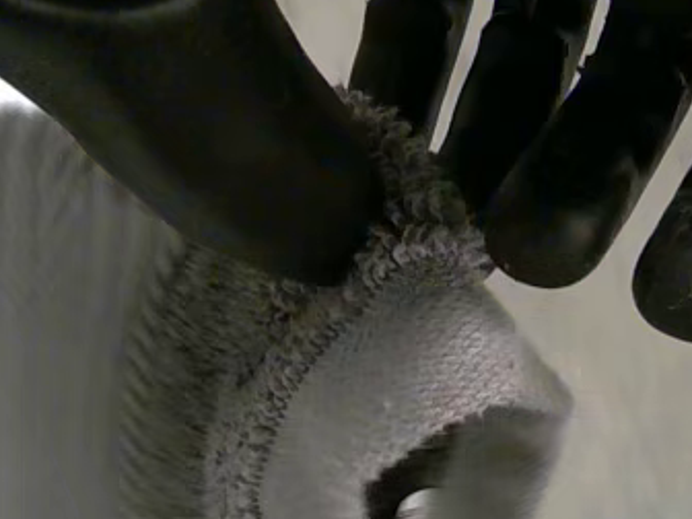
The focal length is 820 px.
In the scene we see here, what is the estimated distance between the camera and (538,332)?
0.57 m

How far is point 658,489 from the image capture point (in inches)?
22.01

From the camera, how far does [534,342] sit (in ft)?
1.88

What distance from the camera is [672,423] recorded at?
0.55 meters

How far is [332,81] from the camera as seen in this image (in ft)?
1.94

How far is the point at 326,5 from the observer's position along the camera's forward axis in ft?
1.92
